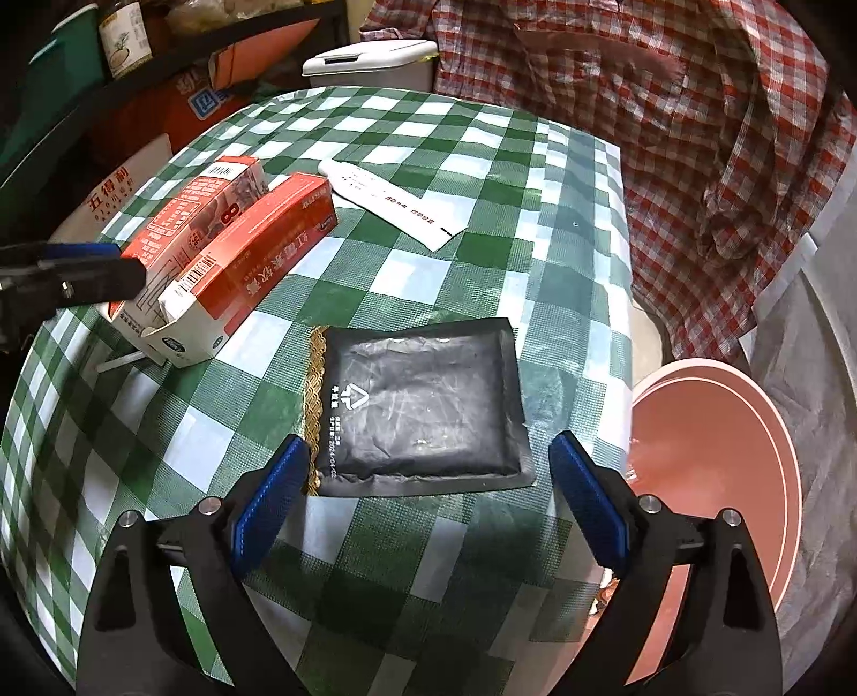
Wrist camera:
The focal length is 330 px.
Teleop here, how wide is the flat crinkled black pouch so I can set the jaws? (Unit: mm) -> Roughly 78 millimeters
